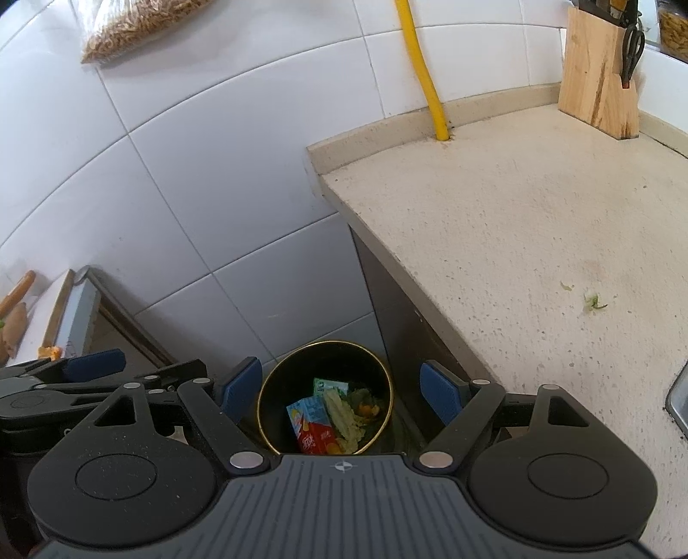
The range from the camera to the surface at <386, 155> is 0.417 metres.
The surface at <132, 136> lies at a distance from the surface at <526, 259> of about 0.450 metres.
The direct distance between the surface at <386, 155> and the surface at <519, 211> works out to 0.218 metres.
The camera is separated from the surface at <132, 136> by 0.298 metres.
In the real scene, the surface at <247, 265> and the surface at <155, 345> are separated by 0.214 metres, point to point.
